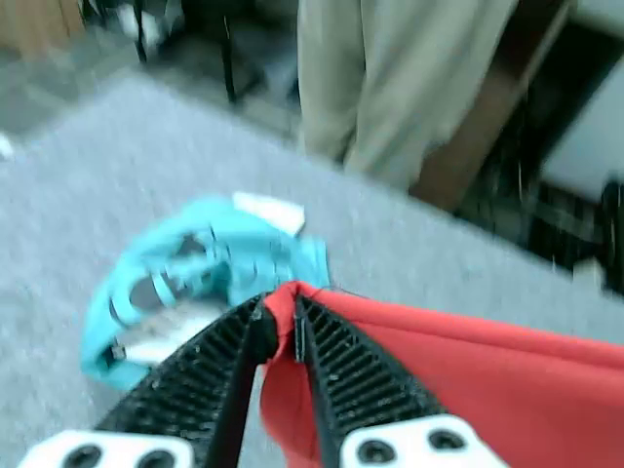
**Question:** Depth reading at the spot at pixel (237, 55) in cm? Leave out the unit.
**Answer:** 195.0

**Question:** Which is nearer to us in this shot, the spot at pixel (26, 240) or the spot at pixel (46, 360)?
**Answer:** spot at pixel (46, 360)

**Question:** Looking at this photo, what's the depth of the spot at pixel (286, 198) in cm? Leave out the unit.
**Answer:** 58.0

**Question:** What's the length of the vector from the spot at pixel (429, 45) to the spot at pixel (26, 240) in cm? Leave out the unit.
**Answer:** 56.4

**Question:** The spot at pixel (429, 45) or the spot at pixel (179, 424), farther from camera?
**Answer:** spot at pixel (429, 45)

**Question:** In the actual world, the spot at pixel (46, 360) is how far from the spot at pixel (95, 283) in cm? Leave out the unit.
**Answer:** 8.8

